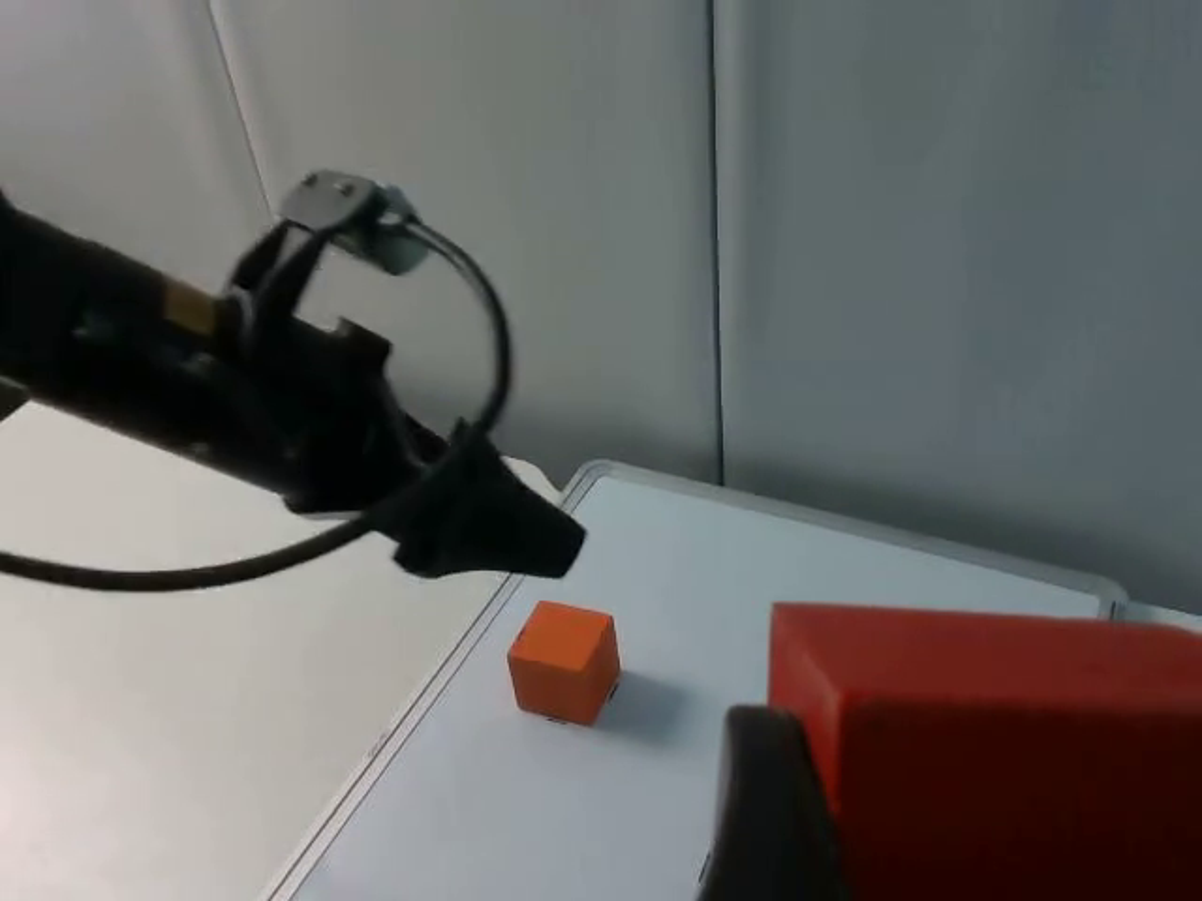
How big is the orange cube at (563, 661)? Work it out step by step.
Real span: about 6.9 cm
Endpoints: (552, 718), (575, 608)
Span in the image = sqrt((575 - 552)^2 + (718 - 608)^2) = 112 px
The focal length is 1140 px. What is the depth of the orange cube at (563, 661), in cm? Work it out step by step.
Distance = focal length * real span / span in the image = 1140 * 6.9 / 112 = 70.2 cm
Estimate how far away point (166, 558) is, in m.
0.872
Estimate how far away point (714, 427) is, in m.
0.864
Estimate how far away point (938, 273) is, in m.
0.700
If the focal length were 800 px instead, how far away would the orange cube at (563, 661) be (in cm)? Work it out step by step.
Distance = focal length * real span / span in the image = 800 * 6.9 / 112 = 49.3 cm
